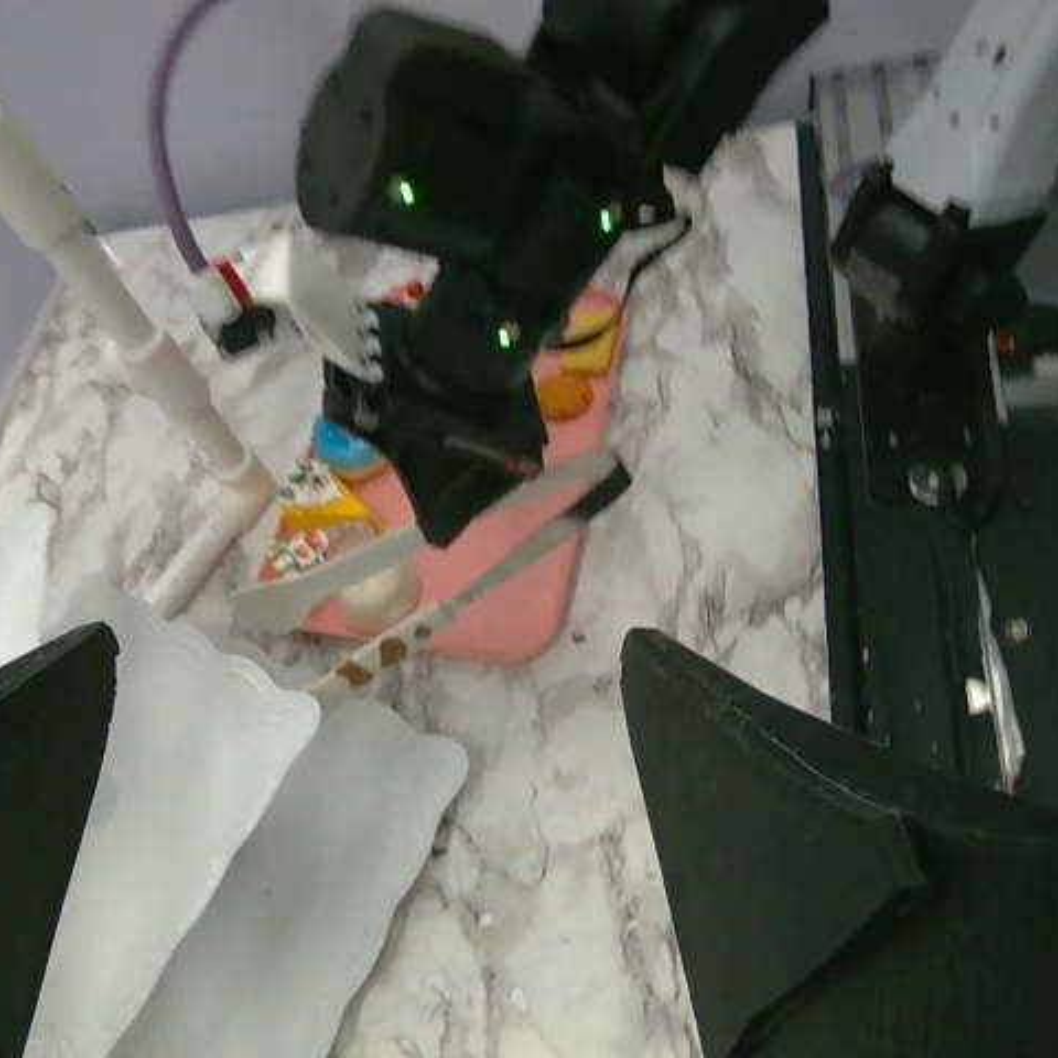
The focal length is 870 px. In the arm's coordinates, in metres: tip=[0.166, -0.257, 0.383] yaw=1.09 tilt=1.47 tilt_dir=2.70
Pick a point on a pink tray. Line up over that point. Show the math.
Pink tray: pixel (514, 622)
Spot straight below the gripper: (630, 953)
Error right in the picture ≈ -0.044 m
Error up in the picture ≈ 0.192 m
Picture right, in the arm's axes = (cos(yaw), sin(yaw)) = (cos(1.09), sin(1.09)) = (0.462, 0.887)
Picture up, in the arm's axes = (-sin(yaw), cos(yaw)) = (-0.887, 0.462)
Move = error right × picture right + error up × picture up = -0.044 × (0.462, 0.887) + 0.192 × (-0.887, 0.462) = (-0.191, 0.050) m
Target = tip + move = (0.166, -0.257) + (-0.191, 0.050) = (-0.025, -0.207) m
Length of the move = √((-0.191)² + 0.050²) = 0.197 m
Lined up to begin with (within 0.02 m)? 0.197 ≥ 0.02, so no
